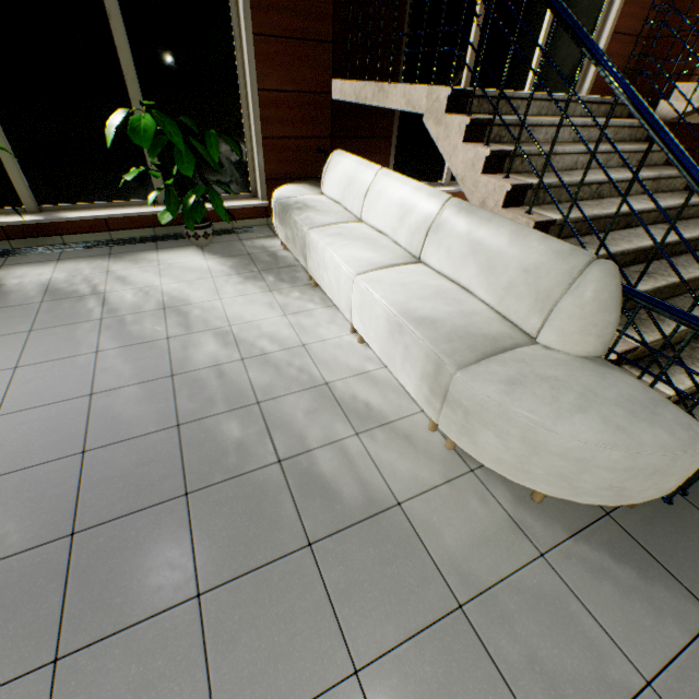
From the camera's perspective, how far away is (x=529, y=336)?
82.0 inches

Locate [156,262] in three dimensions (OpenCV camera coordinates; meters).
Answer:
(-2.20, -0.99, 3.99)

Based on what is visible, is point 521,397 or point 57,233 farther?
point 57,233

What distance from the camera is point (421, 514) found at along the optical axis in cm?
181

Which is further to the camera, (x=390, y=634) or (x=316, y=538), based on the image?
(x=316, y=538)

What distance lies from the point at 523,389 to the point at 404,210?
6.34 feet

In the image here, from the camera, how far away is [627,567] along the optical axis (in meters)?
1.66

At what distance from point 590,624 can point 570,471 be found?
61 centimetres

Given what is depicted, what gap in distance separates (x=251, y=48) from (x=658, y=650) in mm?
5795

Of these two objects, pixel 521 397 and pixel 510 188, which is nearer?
pixel 521 397

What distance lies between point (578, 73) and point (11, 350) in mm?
4304

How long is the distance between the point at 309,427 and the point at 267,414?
30cm

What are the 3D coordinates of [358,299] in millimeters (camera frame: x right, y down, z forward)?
(70, -377, 2650)

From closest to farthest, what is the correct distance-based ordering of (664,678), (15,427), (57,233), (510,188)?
(664,678)
(15,427)
(510,188)
(57,233)

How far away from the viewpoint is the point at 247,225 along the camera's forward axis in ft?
16.6

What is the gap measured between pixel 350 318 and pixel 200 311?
4.64ft

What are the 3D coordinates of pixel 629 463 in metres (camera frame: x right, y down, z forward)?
(1.21, 0.49, 1.51)

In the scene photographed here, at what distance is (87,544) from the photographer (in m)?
1.62

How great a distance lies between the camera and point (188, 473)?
193 centimetres

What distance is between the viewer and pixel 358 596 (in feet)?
4.95

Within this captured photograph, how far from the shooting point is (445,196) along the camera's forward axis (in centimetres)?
268

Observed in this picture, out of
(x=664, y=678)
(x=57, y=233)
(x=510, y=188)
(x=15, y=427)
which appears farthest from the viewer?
(x=57, y=233)

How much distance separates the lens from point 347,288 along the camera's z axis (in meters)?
2.81
